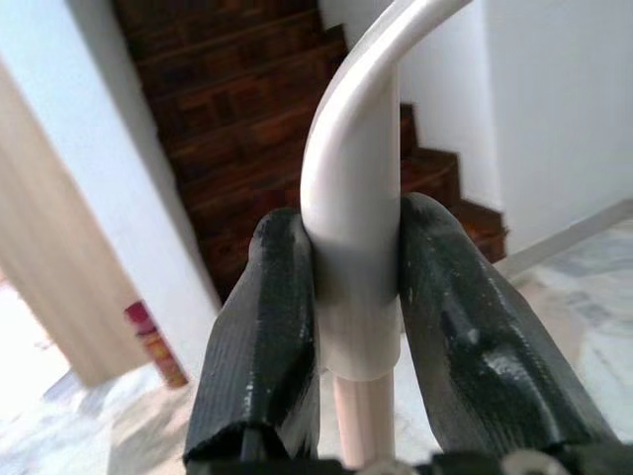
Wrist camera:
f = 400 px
In this picture, how far from the camera is point (x=389, y=270) (cm)? Round it.
=> 9 cm
what is distance of point (x=598, y=378) to the camera
Measure in cm. Round it.
=> 91 cm
Depth reading at point (x=532, y=451) (cm)? Round it.
=> 8 cm
